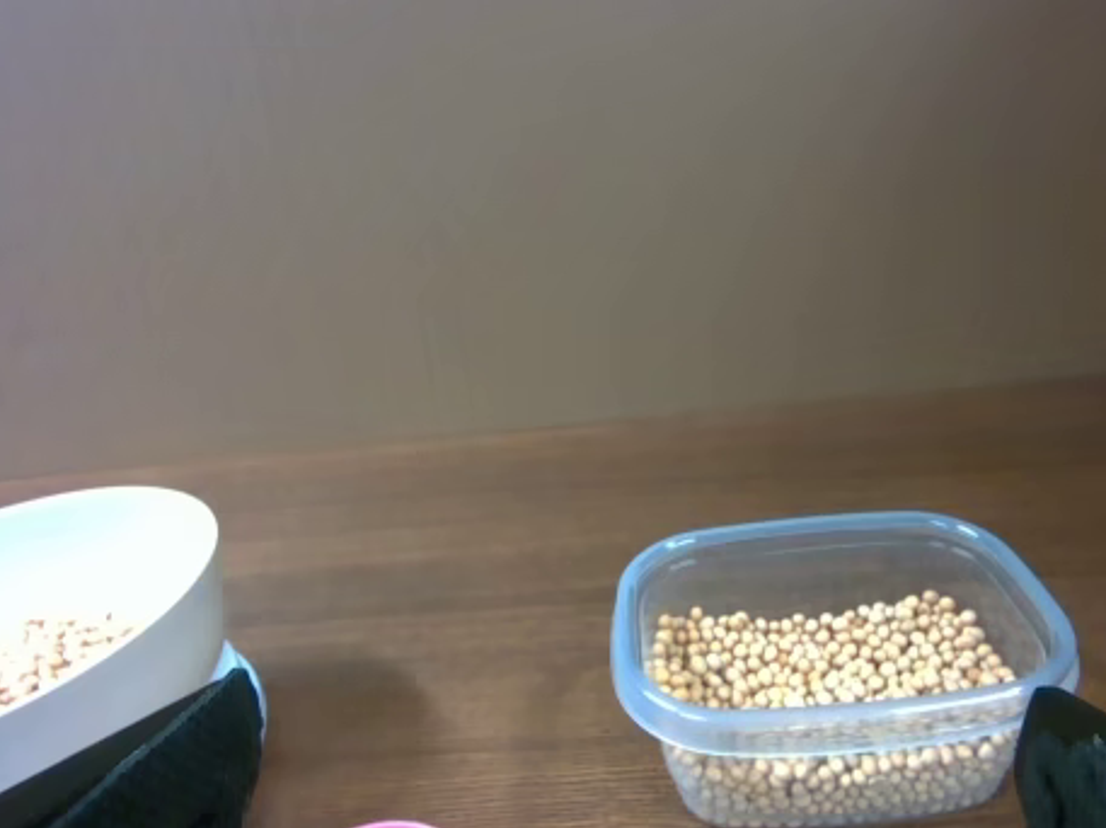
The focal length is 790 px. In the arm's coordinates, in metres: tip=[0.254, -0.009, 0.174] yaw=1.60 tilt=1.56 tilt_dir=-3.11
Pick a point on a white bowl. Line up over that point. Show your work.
White bowl: at (93, 553)
Spot straight below the gripper: below the image
Gap right in the image ≈ -0.270 m
Gap up in the image ≈ 0.236 m
Image right, in the arm's axes = (cos(yaw), sin(yaw)) = (cos(1.60), sin(1.60)) = (-0.029, 1.000)
Image up, in the arm's axes = (-sin(yaw), cos(yaw)) = (-1.000, -0.029)
Move = gap right * image right + gap up * image up = -0.270 * (-0.029, 1.000) + 0.236 * (-1.000, -0.029) = (-0.228, -0.277) m
Target = tip + move = (0.254, -0.009) + (-0.228, -0.277) = (0.026, -0.286) m
Length of the move = sqrt((-0.228)^2 + (-0.277)^2) = 0.359 m
Already lined up (within 0.02 m)? 0.359 >= 0.02, so no
